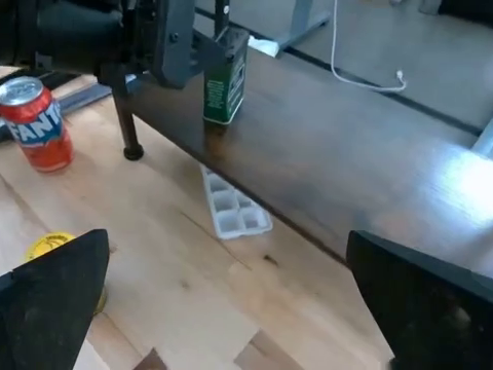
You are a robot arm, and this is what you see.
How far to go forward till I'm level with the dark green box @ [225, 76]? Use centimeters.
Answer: Roughly 24.9 centimeters ahead of the tips.
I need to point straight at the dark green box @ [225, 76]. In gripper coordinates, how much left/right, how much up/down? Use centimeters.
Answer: Shift 1.5 centimeters right and 4.2 centimeters up.
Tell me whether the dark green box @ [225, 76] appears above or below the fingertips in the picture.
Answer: In the picture, the dark green box @ [225, 76] is above the fingertips.
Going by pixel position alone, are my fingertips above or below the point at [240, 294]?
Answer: In the picture, the fingertips are above the point at [240, 294].
